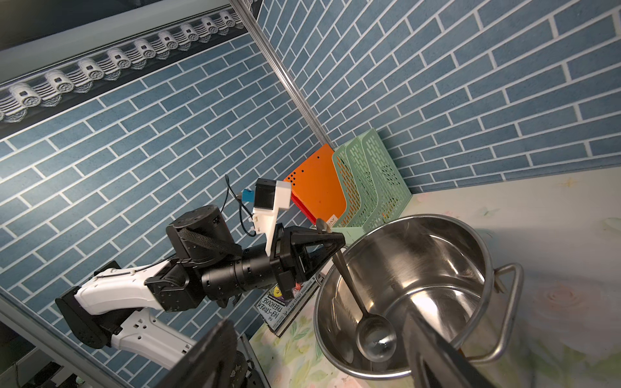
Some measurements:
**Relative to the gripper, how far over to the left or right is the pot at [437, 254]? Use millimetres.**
Looks like 226 mm to the right.

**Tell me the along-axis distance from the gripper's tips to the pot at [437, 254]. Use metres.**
Roughly 0.260 m.

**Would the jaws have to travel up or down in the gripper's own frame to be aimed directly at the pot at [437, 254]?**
Move down.

